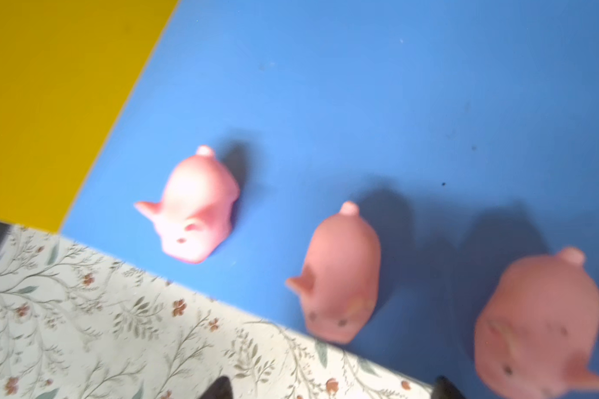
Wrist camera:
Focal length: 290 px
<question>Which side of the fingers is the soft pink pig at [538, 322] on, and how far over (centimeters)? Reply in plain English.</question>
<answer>It's 6.5 centimeters to the right.</answer>
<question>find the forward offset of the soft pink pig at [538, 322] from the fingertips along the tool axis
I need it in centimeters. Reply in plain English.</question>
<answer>That'd be 0.5 centimeters.</answer>
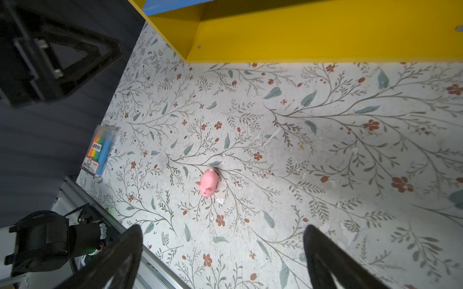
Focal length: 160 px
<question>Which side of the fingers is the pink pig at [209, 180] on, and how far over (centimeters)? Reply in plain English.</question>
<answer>It's 2.1 centimeters to the left.</answer>
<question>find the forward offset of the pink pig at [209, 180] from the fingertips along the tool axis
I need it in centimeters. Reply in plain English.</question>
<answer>That'd be 16.4 centimeters.</answer>
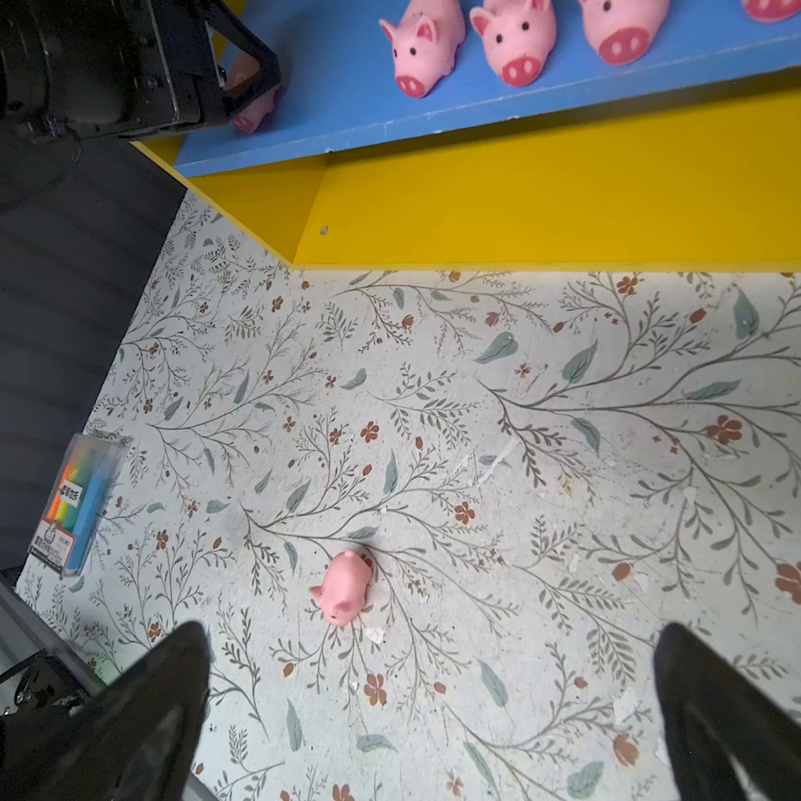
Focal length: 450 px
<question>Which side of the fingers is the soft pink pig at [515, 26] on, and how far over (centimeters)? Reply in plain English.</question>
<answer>It's 3.8 centimeters to the right.</answer>
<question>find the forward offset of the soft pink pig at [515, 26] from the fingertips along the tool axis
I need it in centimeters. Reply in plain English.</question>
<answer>That'd be 17.0 centimeters.</answer>
